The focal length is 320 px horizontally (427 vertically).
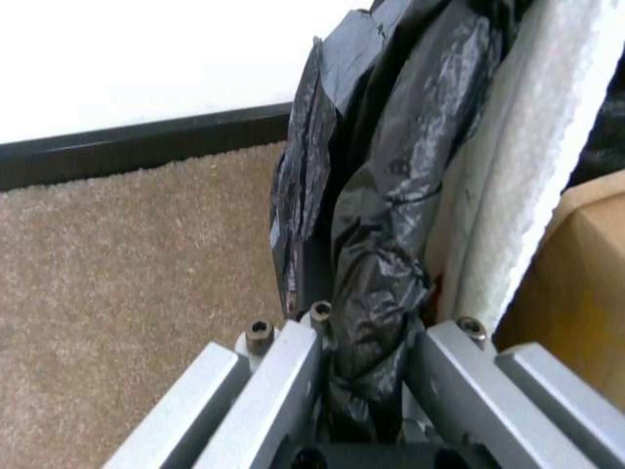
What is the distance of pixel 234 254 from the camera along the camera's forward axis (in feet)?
1.140

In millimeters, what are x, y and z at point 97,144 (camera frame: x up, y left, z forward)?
(65, 207, 307)

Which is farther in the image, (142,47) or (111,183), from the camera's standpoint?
(111,183)

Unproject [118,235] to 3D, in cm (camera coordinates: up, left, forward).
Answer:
(-0.1, 20.1, 33.0)

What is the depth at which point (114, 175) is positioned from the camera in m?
0.343

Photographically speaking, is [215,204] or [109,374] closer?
[109,374]

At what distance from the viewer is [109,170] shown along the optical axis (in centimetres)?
33.6

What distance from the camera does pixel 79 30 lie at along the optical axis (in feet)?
0.786

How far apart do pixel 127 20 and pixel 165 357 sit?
226 mm

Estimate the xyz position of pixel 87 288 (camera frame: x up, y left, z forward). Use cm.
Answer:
(-4.1, 22.3, 31.4)

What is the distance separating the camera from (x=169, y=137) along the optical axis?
0.327m

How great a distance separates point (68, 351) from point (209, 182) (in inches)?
7.17

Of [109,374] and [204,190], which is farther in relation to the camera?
[204,190]

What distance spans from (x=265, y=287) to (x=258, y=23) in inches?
7.66

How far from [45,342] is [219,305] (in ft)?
0.525

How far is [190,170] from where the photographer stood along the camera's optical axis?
35.7 cm

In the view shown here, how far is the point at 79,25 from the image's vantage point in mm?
237

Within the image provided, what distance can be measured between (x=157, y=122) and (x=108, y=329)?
0.527 feet

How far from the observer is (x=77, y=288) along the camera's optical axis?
313 mm

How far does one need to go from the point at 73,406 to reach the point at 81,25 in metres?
0.248

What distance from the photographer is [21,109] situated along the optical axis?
0.898ft
